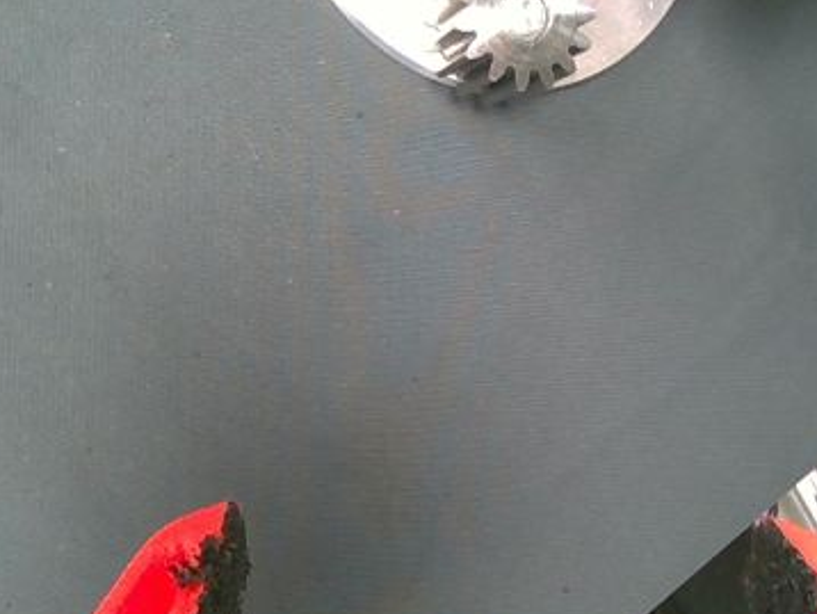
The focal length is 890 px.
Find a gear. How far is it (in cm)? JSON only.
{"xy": [516, 12], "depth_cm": 24.5}
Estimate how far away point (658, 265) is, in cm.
29.6
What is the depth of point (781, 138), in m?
0.309
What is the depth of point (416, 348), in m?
0.269
